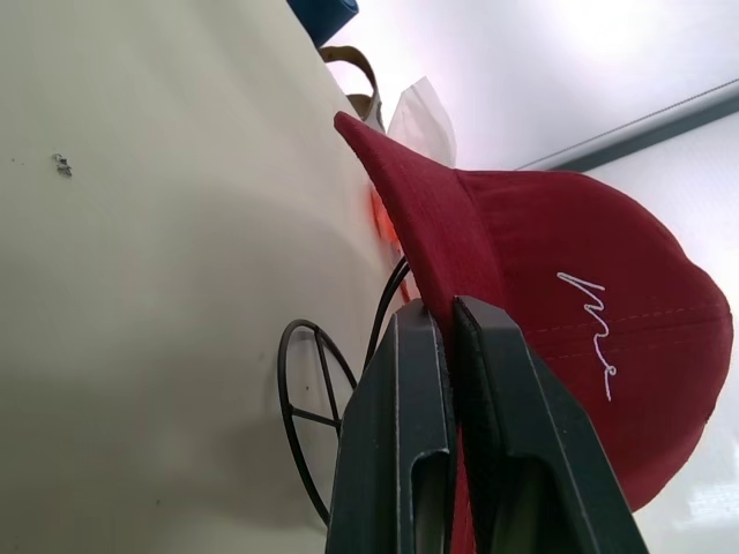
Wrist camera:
### What's the camera depth reading for the point at x=517, y=209? Reply in plain English.
Estimated at 6.1 in.

### how far the point at x=524, y=377 from the point at x=678, y=357
Reply in plain English.
Close to 3.9 in.

### I'm trying to tell which is farther from the camera, the point at x=524, y=377 or the point at x=678, y=357. Reply in plain English.
The point at x=678, y=357.

### What is the depth value of the point at x=534, y=230? Reply in plain English.
Somewhere near 5.9 in.

### Work out how far the point at x=681, y=357 is from the camera's viewpoint. Reply in plain English.
Maybe 5.3 in.

### Depth of the point at x=622, y=240 from the viewer? Reply in plain English.
Depth: 6.0 in.

